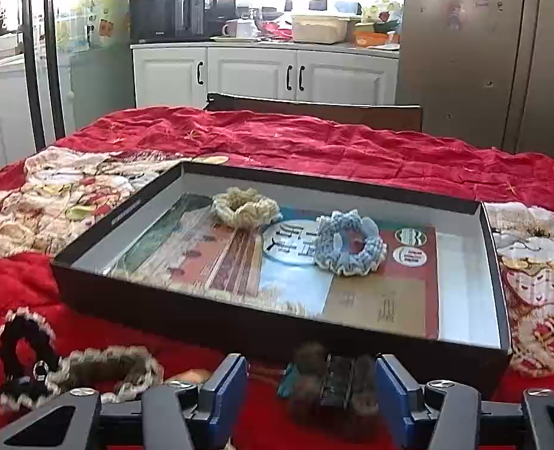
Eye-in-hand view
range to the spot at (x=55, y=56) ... 177.1 centimetres.
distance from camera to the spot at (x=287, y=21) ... 204.3 centimetres.
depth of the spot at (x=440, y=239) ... 39.2 centimetres.
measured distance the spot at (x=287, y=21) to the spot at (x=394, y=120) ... 144.5 centimetres.
